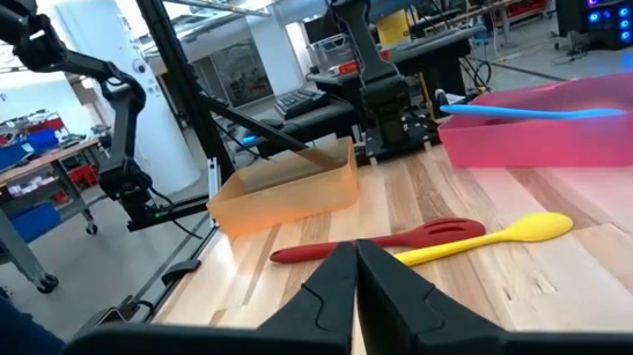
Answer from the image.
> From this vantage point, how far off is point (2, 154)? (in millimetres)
It's roughly 3361 mm from the lens.
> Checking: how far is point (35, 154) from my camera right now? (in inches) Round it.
It's roughly 141 in from the lens.
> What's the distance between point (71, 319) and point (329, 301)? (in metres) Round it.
Roughly 3.11 m.
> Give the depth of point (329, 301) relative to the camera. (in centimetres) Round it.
About 7 cm.
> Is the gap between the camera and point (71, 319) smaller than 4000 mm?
Yes.
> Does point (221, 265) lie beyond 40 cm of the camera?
Yes.
